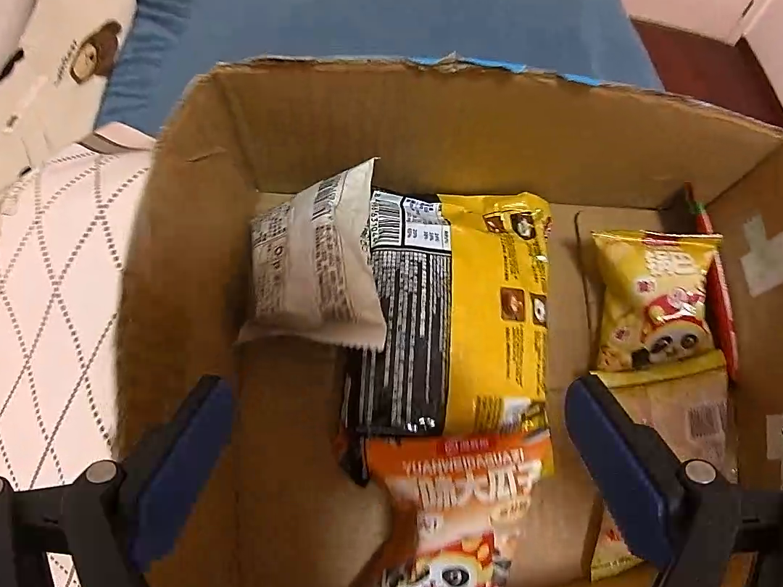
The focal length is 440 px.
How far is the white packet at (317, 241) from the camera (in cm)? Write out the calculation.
Actual size ≈ 7.3 cm
Edge pixels: (311, 340), (322, 180)
Size in pixels = √((322 - 311)² + (340 - 180)²) = 160 px
Distance = focal length · actual size / size in pixels = 440 · 7.3 / 160 = 20.1 cm
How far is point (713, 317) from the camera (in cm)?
22.3
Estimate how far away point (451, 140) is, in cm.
21.3
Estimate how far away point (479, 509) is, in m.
0.164
